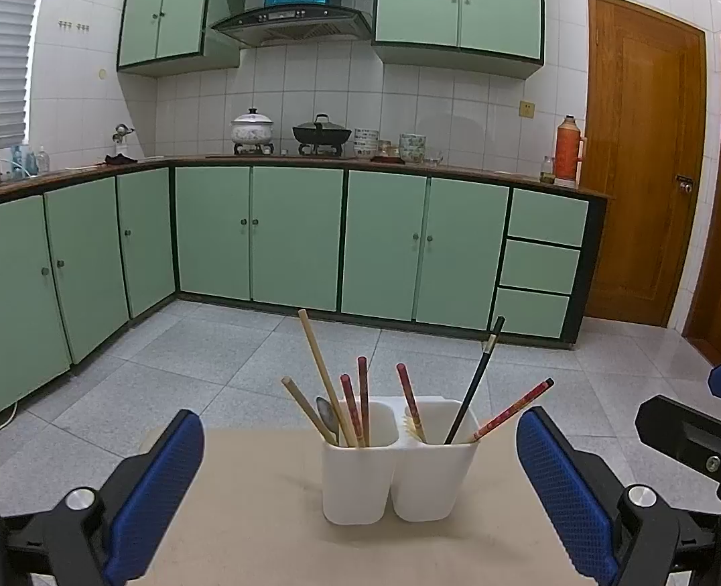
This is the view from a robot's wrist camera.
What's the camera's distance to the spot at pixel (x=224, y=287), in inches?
82 in

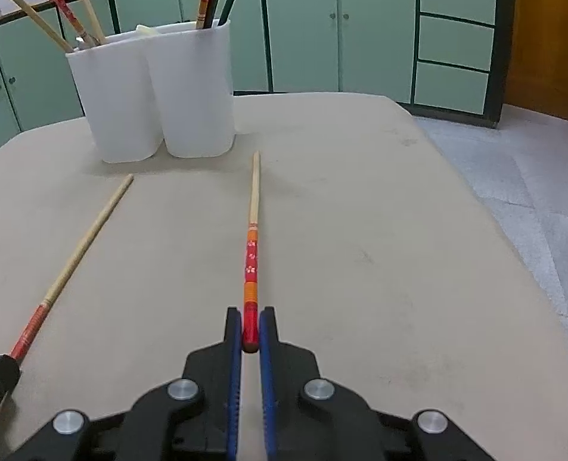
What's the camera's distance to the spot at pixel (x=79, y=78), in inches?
11 in

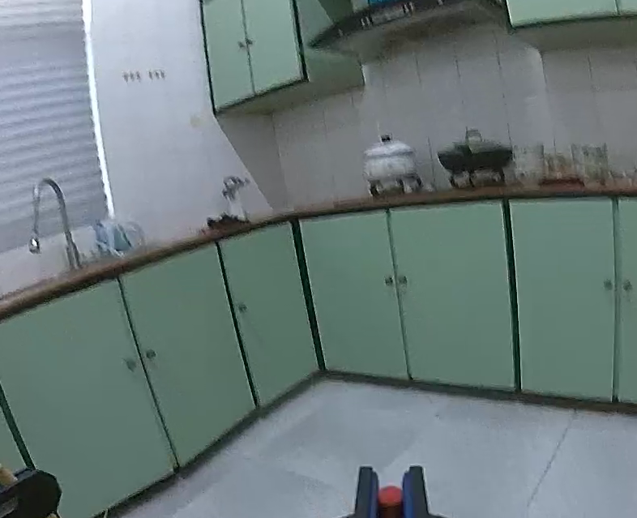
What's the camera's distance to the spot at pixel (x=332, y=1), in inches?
86 in

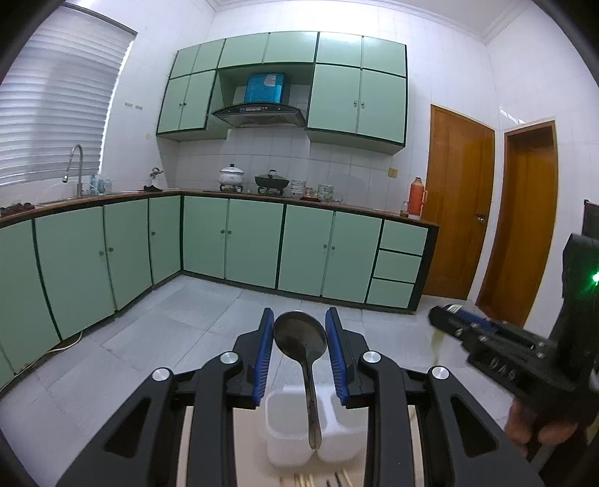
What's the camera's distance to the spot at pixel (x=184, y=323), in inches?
51 in

